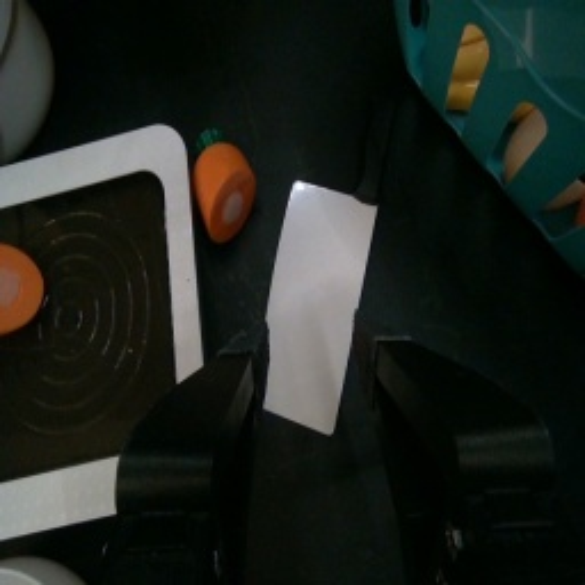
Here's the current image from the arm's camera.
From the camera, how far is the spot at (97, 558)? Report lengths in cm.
Approximately 18.5 cm.
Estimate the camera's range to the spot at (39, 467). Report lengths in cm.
Looks like 18.5 cm.
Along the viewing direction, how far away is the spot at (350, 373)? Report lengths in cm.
It's about 19.1 cm away.
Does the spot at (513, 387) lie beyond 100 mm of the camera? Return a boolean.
true
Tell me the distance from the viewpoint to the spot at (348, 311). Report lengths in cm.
Depth: 19.7 cm.
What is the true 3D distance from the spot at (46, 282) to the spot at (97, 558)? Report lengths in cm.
Roughly 11.8 cm.
